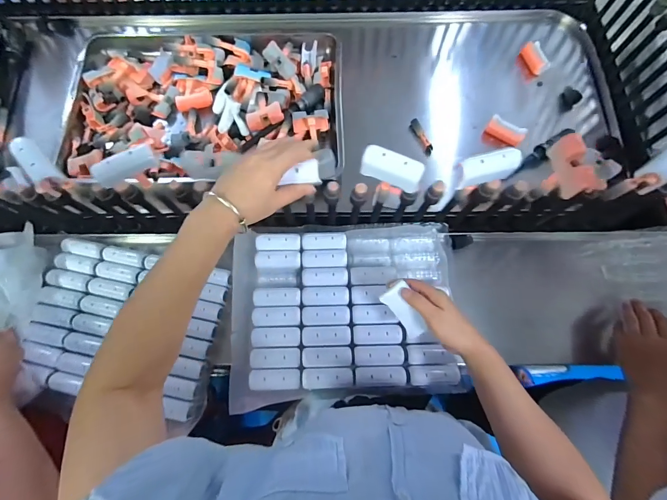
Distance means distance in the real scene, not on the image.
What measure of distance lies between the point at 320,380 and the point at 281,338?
86 millimetres

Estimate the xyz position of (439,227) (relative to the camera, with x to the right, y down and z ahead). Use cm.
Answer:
(18.9, -3.9, 60.8)

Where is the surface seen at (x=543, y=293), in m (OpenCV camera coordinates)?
(0.399, 0.084, 0.653)

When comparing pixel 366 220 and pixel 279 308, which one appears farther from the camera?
pixel 366 220

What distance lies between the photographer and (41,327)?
55.2 cm

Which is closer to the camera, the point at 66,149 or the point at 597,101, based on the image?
the point at 66,149

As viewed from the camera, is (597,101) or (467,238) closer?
(467,238)

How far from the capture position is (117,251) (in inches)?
23.86

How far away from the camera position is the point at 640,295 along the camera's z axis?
58.6 centimetres

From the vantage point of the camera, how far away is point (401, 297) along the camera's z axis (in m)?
0.460

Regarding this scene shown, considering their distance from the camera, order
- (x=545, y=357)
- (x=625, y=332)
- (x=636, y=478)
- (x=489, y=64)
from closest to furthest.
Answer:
(x=636, y=478) → (x=625, y=332) → (x=545, y=357) → (x=489, y=64)

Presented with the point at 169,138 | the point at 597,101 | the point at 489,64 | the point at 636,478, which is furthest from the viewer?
the point at 489,64

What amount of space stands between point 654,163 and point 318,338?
0.505 metres

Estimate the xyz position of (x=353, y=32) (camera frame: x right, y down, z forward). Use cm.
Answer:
(5.3, -59.0, 91.7)

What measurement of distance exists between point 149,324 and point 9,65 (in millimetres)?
873

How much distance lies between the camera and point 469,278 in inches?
25.62

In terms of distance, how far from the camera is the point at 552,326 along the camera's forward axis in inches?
25.16

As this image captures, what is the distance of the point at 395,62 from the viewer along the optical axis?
965 millimetres

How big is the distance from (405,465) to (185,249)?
27.8 cm

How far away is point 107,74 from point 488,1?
3.018 ft

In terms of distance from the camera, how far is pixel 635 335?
530mm

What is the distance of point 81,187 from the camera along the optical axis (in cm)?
48.6

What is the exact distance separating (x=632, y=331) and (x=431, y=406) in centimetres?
33.3
